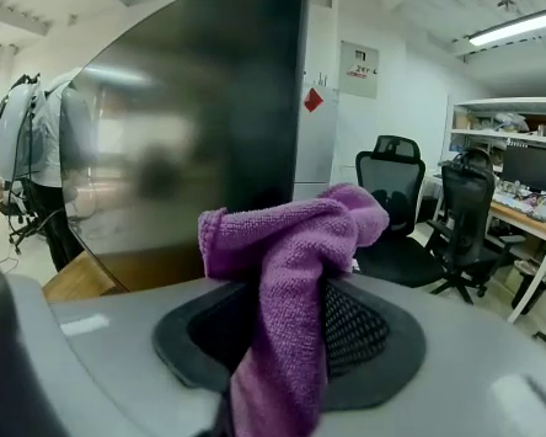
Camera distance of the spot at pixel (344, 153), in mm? About 1676 mm
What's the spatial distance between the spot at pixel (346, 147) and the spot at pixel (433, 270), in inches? About 52.7 in
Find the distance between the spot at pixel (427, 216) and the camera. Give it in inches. About 83.5 in
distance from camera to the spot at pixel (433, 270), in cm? About 78.8 cm
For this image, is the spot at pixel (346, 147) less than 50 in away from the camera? No
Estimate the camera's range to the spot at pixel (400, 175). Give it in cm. About 99.7 cm
